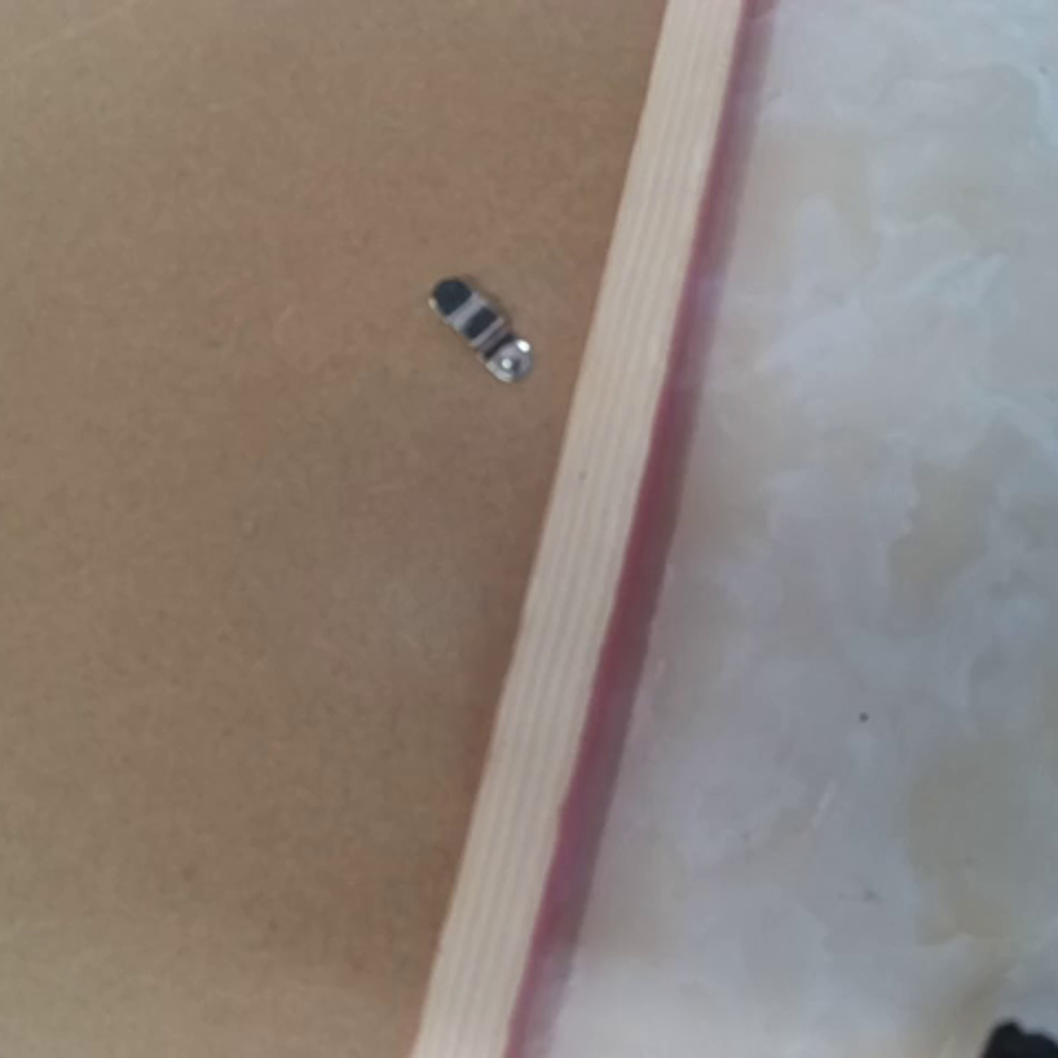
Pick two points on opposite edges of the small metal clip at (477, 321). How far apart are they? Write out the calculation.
Physical span ≈ 2.3 cm
Edge pixels: (441, 282), (526, 375)
Apparent span = √((526 − 441)² + (375 − 282)²) = 126 px
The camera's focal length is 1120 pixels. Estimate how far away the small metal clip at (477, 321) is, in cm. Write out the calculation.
Depth = focal length × physical span ÷ apparent span = 1120 × 2.3 ÷ 126 = 20.4 cm
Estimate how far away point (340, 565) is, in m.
0.196
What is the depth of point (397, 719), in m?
0.187
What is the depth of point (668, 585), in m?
0.196
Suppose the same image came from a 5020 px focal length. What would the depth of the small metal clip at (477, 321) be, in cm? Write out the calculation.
Depth = focal length × physical span ÷ apparent span = 5020 × 2.3 ÷ 126 = 91.6 cm
